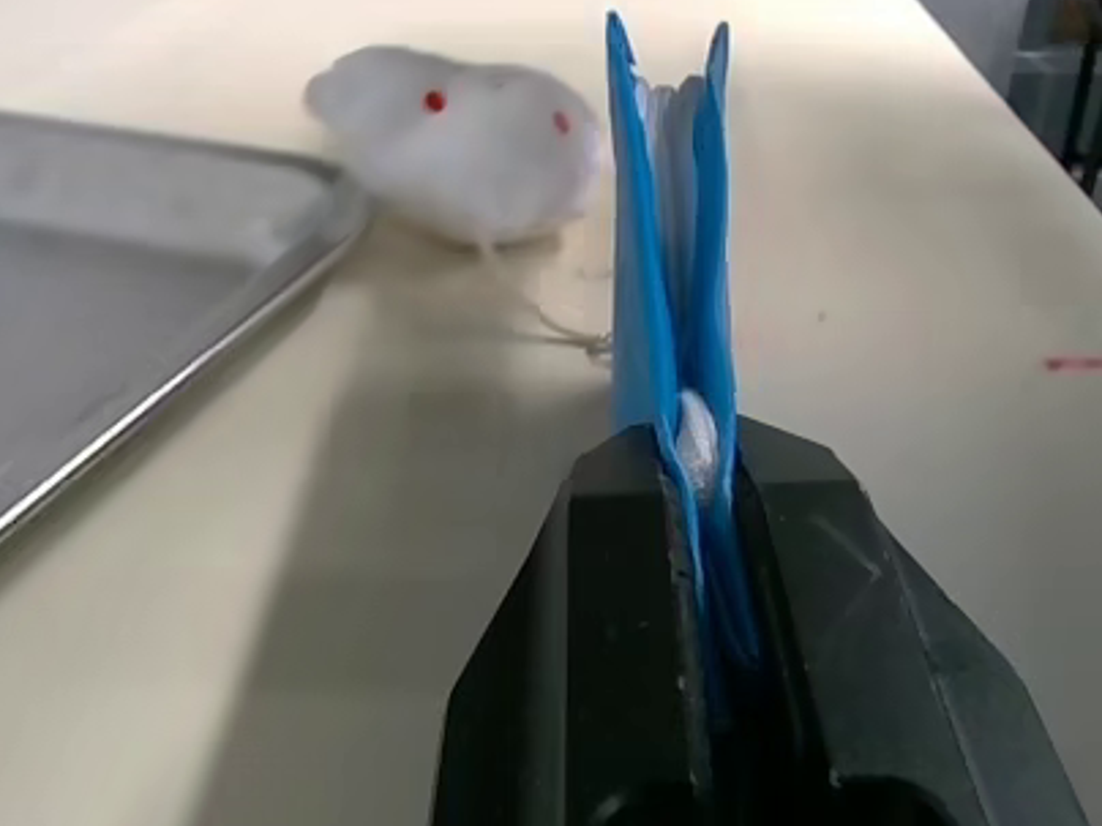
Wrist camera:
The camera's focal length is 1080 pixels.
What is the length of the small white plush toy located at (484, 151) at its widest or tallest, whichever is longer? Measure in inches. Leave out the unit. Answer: 3.3
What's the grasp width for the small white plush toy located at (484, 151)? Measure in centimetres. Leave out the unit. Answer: 4.6
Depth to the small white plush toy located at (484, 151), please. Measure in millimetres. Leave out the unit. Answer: 280
